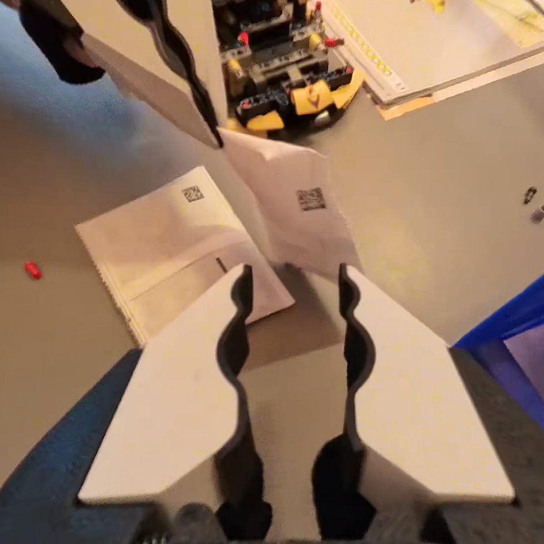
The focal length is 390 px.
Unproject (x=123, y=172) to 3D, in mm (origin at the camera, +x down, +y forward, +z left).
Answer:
(-62, 271, 96)

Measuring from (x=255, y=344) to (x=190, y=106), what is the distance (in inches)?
4.79

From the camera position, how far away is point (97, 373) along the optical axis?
0.21 meters

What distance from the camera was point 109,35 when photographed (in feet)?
0.56

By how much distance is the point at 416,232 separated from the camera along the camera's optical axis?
0.25 m

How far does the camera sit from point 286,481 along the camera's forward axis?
0.602 ft

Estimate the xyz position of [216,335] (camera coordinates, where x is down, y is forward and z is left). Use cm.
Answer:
(1.7, 9.8, 1.3)

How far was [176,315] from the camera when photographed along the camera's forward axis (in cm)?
21.8

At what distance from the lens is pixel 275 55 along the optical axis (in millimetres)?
291

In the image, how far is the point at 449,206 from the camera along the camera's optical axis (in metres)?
0.26

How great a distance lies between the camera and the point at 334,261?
7.15 inches
